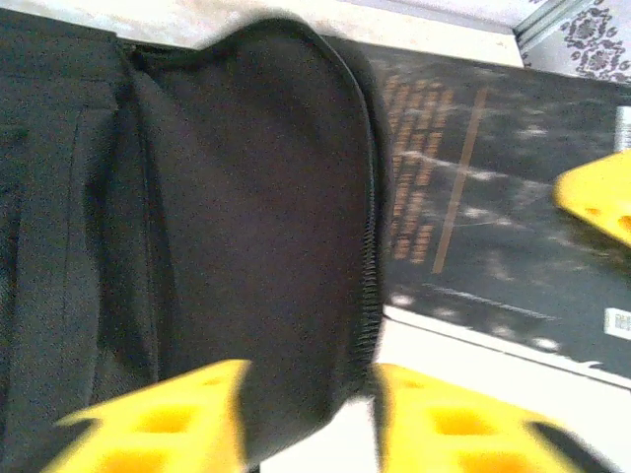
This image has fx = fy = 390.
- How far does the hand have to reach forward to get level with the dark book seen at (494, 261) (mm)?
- 72mm.
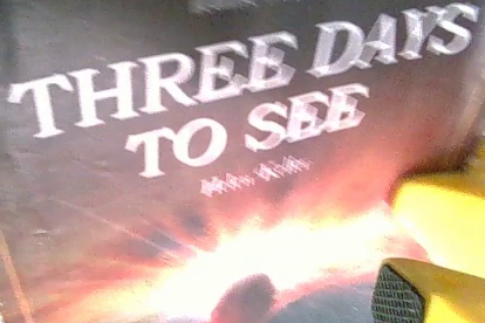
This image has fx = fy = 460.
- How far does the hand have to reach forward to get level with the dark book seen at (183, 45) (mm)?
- 22mm.
